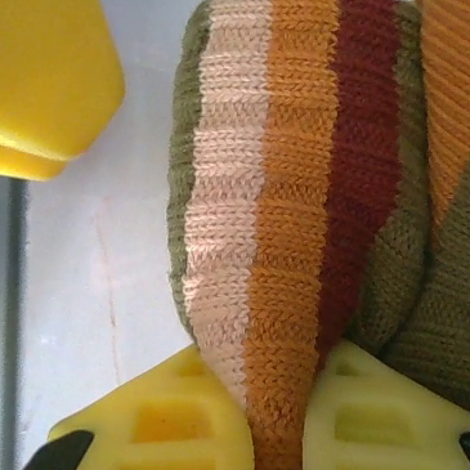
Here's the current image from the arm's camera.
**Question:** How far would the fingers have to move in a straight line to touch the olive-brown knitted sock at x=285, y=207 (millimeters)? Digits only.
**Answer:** 38

